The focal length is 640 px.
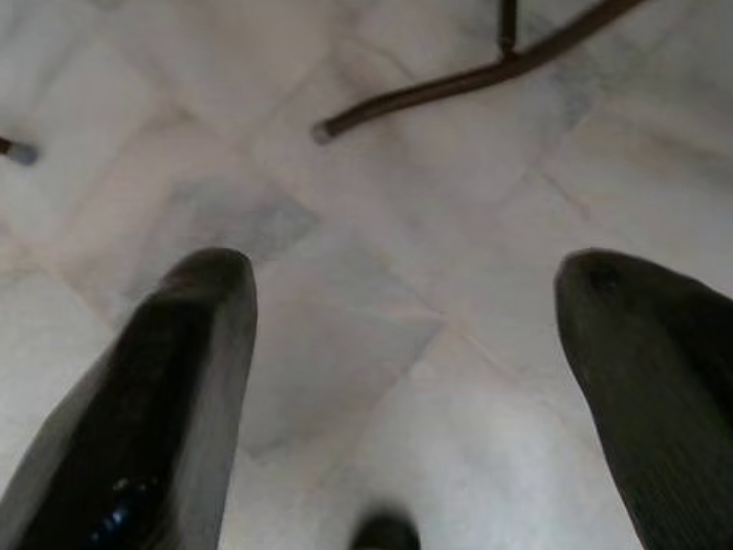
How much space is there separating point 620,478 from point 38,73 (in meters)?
0.90

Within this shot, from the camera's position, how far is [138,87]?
0.78m

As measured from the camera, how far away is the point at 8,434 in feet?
2.26

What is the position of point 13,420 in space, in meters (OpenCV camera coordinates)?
(-0.398, 0.164, 0.691)

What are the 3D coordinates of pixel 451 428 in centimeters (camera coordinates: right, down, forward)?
(8.3, 15.3, 65.5)

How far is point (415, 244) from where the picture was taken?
69.8 centimetres

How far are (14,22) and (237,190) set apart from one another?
1.367 ft

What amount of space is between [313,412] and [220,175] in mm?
297

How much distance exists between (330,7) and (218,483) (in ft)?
2.69

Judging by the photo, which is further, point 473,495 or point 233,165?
point 233,165

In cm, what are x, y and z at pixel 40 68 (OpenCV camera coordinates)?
(-43.6, -27.5, 79.2)

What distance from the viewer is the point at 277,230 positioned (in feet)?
2.35

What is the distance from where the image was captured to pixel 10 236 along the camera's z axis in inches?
29.22

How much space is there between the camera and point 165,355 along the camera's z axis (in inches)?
2.48

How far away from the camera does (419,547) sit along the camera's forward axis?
2.079ft

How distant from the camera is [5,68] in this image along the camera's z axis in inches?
31.25

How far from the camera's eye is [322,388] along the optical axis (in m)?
0.67

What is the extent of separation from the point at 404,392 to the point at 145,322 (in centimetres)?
61.1

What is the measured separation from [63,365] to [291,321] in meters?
0.27

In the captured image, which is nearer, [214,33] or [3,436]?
[3,436]
